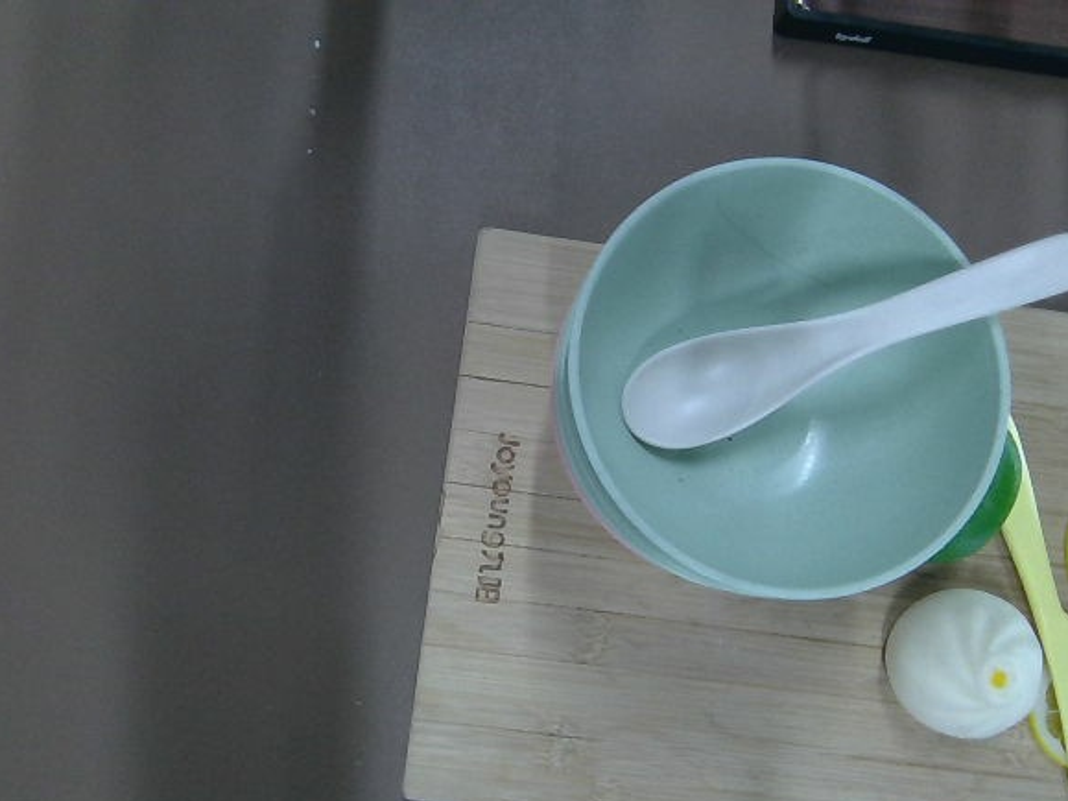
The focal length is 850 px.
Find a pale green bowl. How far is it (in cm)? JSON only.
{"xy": [847, 488], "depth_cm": 29.6}
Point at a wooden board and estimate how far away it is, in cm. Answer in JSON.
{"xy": [613, 691], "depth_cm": 35.7}
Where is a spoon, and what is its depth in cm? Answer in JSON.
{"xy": [707, 386], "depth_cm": 29.7}
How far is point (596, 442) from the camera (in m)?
0.287
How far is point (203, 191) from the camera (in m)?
0.363
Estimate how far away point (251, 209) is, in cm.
36.3
